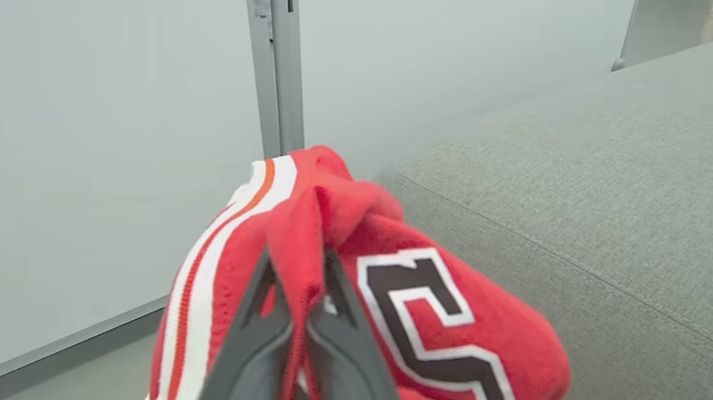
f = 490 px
Q: Compare the depth of the point at (701, 314) and the point at (280, 15). Which is farther?
A: the point at (280, 15)
Q: Depth estimate for the point at (85, 224), please. Report lengths in millimetres.
A: around 611 mm
Q: depth of the point at (692, 237)
Report lengths in millimetres.
A: around 410 mm
Q: the depth at the point at (583, 334) (millimetres)?
A: around 398 mm
Q: Say how much deeper the point at (55, 134) sits than the point at (656, 350). Report lengths in millimetres.
A: around 183 mm
